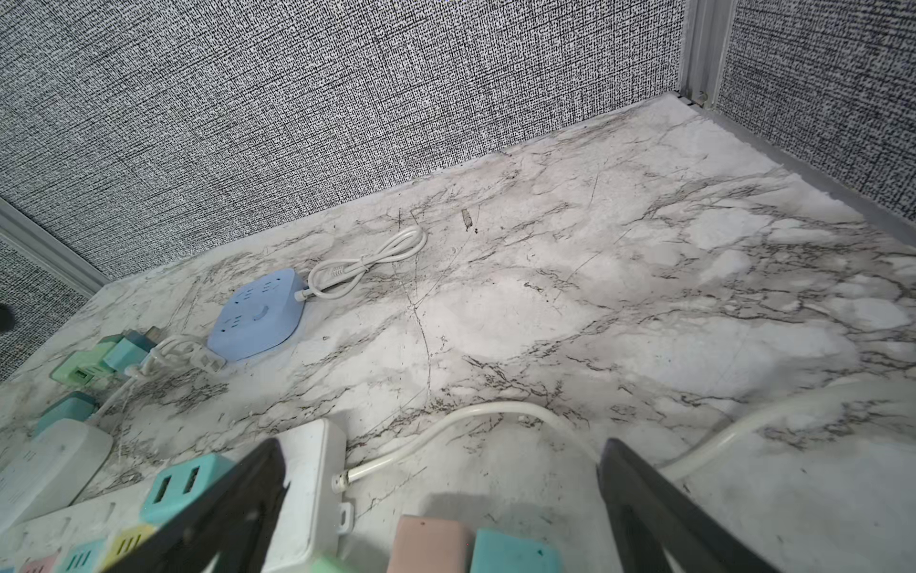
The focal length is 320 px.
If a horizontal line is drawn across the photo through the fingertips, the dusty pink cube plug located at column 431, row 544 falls below it.
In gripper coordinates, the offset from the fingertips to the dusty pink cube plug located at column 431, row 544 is 0.01m left, 0.10m down and 0.03m forward.
